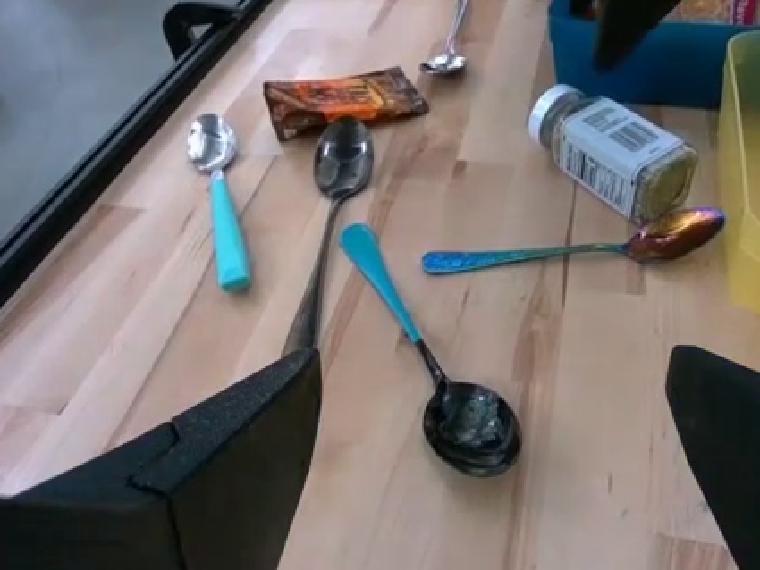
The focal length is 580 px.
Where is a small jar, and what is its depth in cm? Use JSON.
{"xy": [619, 154], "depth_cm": 34.2}
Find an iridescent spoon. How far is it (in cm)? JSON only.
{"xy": [682, 229], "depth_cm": 32.2}
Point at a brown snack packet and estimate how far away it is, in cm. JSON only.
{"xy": [376, 95], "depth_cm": 47.6}
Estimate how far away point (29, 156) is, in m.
2.226
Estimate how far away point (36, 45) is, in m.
2.892
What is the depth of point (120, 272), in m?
0.385
